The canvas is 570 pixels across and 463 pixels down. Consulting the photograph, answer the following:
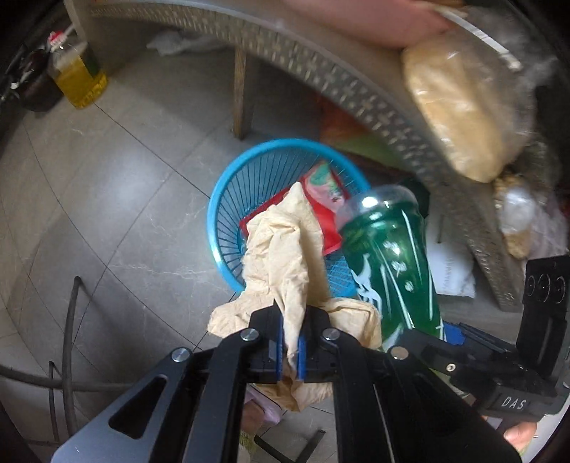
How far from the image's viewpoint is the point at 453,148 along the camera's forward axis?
0.165 meters

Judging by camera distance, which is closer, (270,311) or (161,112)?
(270,311)

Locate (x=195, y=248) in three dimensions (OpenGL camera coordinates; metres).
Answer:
(-0.201, -0.017, -0.462)

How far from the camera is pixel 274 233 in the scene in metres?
0.117

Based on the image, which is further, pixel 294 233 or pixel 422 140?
pixel 422 140

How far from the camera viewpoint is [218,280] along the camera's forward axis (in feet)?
1.531

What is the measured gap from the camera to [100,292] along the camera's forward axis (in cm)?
39.3

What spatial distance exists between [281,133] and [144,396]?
57.7 centimetres

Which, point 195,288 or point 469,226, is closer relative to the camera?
point 469,226

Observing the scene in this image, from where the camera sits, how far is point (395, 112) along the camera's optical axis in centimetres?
17.4

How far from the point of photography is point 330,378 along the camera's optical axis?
0.211ft

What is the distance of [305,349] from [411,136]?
226 mm

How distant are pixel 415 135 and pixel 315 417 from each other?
2.311 ft

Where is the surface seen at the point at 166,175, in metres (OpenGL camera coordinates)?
(-0.287, 0.157, -0.457)

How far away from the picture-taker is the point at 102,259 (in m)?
0.403

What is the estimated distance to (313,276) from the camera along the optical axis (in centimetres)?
11.7

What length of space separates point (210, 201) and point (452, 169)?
29.5 cm
